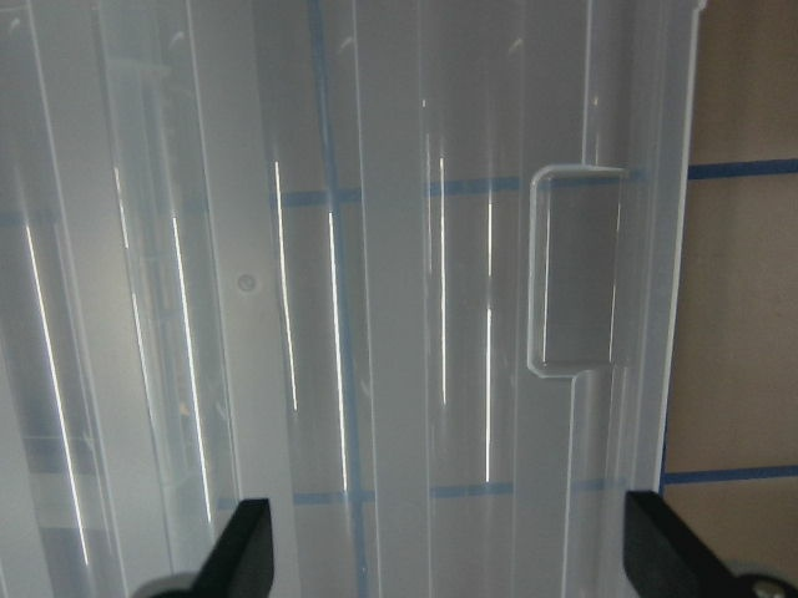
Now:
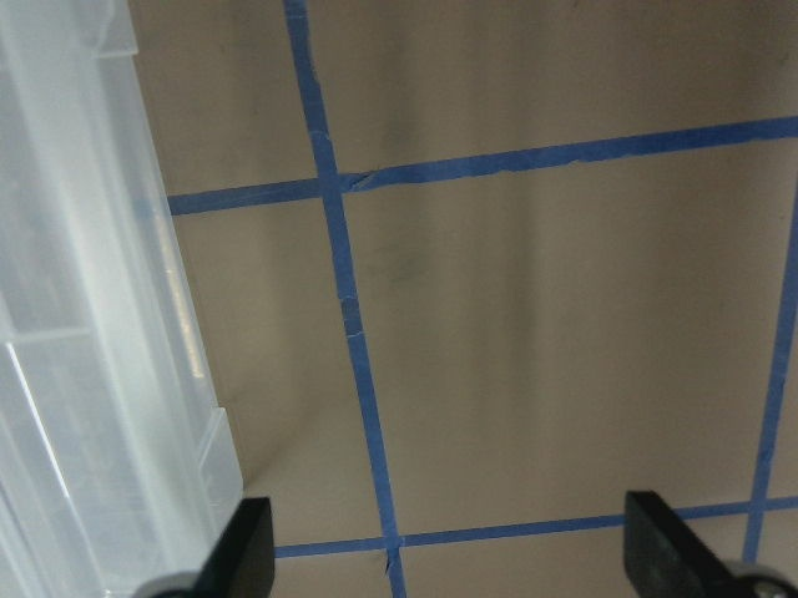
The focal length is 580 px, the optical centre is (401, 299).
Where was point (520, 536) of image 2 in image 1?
[467, 497]
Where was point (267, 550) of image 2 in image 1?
on the gripper
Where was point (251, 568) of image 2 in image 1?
on the gripper
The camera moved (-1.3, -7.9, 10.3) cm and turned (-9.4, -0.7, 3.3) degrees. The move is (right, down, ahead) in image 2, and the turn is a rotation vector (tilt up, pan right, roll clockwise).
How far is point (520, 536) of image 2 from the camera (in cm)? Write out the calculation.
Match in image 1: (467, 497)
Lens distortion: small
Without the rotation = (467, 497) rotated by (9.4, 0.7, -3.3) degrees = (480, 392)
Shift in y = 392 − 536 = -144 px
Pixels from centre = 392 − 299 = 93 px
Depth = (focal length × move down − pixels from centre × move ahead) ÷ shift = (580 × (-7.9) − 93 × 10.3) ÷ (-144) = (-4582 − 957.9) ÷ (-144) = -5539.9 ÷ (-144) = 38.5 cm
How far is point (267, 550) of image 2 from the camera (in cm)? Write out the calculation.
Match in image 1: it moves with the camera, so can't triangulate
Estimated depth ≈ 14.0 cm
